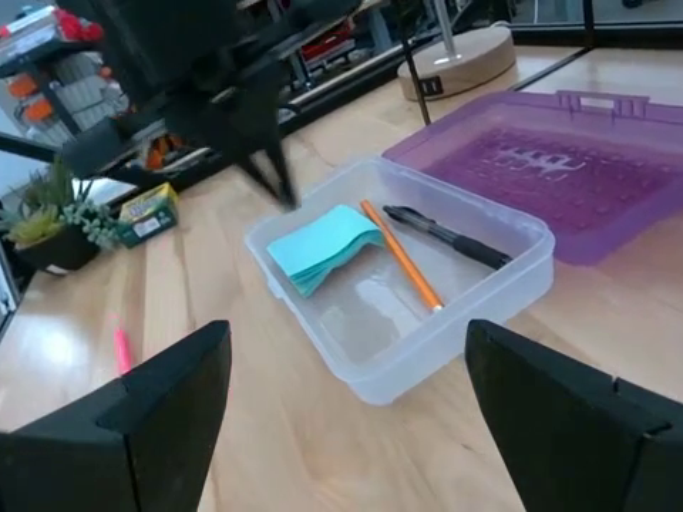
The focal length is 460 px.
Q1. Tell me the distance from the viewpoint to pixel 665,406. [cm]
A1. As far as I can tell, pixel 665,406 is 6.8 cm from the camera.

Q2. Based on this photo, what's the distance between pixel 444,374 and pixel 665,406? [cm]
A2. The segment joining pixel 444,374 and pixel 665,406 has a length of 17.7 cm.

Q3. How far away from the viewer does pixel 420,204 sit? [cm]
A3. The distance between the camera and pixel 420,204 comes out to 34.9 cm.

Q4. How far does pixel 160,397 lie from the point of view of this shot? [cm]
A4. In this image, the depth of pixel 160,397 is roughly 6.6 cm.

